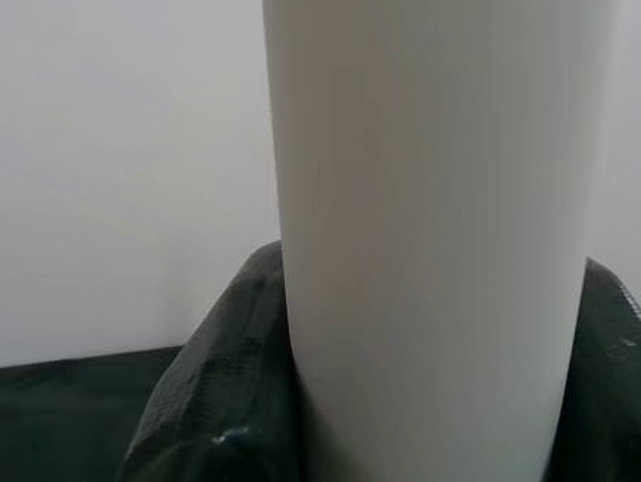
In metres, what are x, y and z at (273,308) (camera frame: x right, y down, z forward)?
(-0.005, 0.008, 0.069)

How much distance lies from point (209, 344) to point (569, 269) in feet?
0.125

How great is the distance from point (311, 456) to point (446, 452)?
0.017 metres

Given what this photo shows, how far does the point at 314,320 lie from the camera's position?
62 millimetres

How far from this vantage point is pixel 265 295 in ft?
0.231

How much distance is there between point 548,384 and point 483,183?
24mm

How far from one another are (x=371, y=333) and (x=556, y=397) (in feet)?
0.074

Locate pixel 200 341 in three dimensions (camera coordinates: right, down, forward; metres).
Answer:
(-0.013, 0.011, 0.064)

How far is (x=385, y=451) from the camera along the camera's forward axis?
0.202ft

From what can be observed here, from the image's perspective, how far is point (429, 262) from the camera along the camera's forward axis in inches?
2.14

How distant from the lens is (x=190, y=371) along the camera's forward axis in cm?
6.0

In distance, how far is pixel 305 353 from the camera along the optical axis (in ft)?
0.211

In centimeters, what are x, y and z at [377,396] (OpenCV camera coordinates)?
(0.6, 1.6, 6.0)

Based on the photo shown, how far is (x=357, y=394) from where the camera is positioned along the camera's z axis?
61 mm

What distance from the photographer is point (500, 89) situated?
0.169 feet

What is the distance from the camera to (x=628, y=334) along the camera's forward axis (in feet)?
0.202

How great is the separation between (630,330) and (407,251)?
0.028 metres
